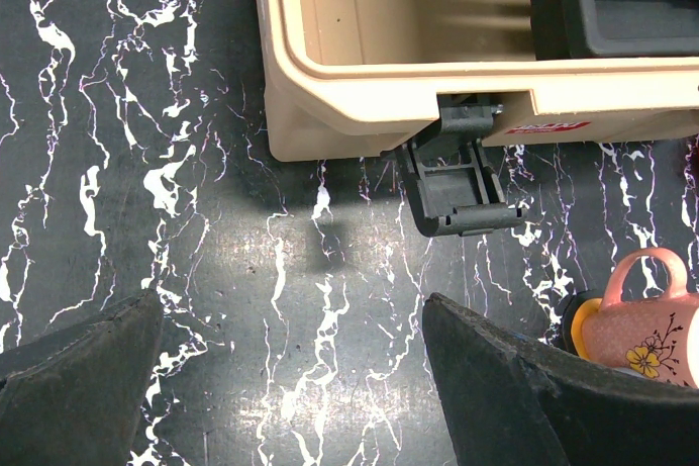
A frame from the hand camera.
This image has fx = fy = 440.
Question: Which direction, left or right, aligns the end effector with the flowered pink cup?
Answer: Right.

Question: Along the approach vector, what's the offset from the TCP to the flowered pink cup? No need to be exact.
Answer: 6 cm.

